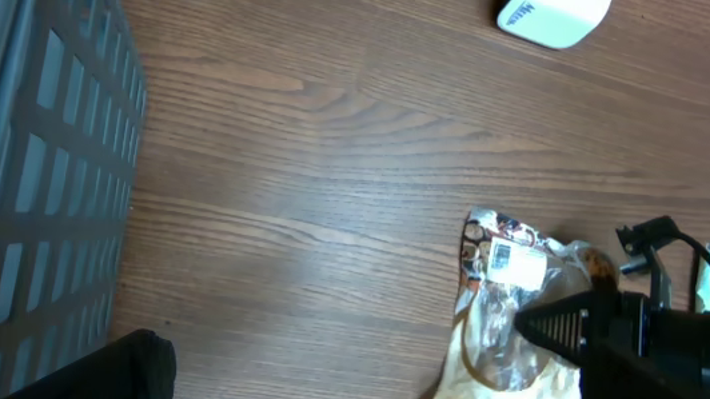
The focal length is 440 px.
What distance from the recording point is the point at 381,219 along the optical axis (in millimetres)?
390

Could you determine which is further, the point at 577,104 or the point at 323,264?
the point at 577,104

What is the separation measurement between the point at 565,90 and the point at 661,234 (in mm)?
177

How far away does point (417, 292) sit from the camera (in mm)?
391

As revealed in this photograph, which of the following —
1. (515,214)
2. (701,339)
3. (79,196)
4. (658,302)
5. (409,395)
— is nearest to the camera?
(79,196)

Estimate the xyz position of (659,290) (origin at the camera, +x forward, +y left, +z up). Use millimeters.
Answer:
(339, -249, -74)

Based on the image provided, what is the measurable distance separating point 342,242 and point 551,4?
28.3 cm

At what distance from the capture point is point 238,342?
1.172 ft

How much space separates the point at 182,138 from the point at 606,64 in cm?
43.6

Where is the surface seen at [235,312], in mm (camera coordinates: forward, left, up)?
(358, 97, -93)

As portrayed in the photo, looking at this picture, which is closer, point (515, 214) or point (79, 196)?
point (79, 196)

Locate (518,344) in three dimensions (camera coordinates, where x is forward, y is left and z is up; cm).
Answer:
(40.3, -15.6, -13.9)

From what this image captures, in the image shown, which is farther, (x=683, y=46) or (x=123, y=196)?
(x=683, y=46)

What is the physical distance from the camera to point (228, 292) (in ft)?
1.177

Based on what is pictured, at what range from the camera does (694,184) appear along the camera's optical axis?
1.539 feet

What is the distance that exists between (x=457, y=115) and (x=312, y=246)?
0.606 ft

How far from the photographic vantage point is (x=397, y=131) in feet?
1.313

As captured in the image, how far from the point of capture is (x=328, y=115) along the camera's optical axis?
388 millimetres

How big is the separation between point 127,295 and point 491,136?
1.143ft

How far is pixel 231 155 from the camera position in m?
0.368

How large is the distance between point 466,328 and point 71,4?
368 mm

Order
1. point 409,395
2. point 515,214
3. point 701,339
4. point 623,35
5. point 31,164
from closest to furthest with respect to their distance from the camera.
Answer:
point 31,164 < point 701,339 < point 409,395 < point 515,214 < point 623,35

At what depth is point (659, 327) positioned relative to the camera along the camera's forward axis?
0.303 meters
